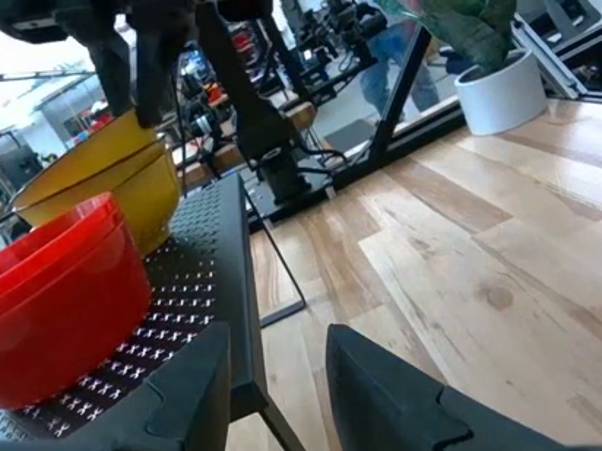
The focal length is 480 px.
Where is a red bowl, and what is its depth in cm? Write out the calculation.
Location: (27, 355)
Endpoints: (25, 300), (76, 378)
Span in pixels = √((76 - 25)² + (378 - 300)²) = 93 px
True span ≈ 3.7 cm
Distance from the camera = focal length · true span / span in pixels = 480 · 3.7 / 93 = 19.1 cm
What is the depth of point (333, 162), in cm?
74.9
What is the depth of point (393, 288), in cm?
40.5
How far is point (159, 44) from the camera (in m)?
0.307
